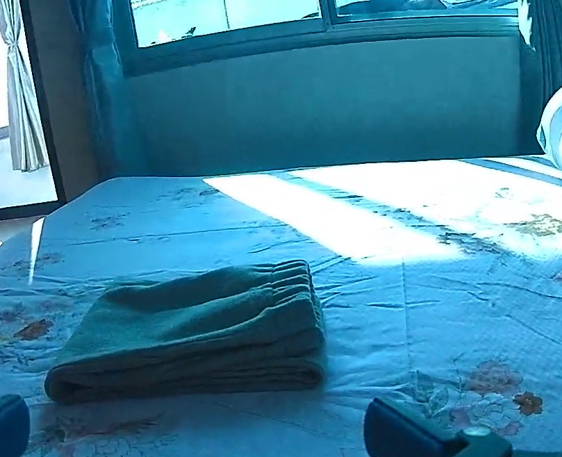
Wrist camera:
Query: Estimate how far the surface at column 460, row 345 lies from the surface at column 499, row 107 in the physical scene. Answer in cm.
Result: 156.6cm
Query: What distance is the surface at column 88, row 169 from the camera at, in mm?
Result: 2063mm
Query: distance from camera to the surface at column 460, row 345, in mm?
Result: 530mm
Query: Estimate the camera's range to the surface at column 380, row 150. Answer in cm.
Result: 191.2cm
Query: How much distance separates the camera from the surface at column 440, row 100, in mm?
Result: 1852mm
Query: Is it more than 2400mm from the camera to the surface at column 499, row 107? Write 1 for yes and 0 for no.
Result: 0
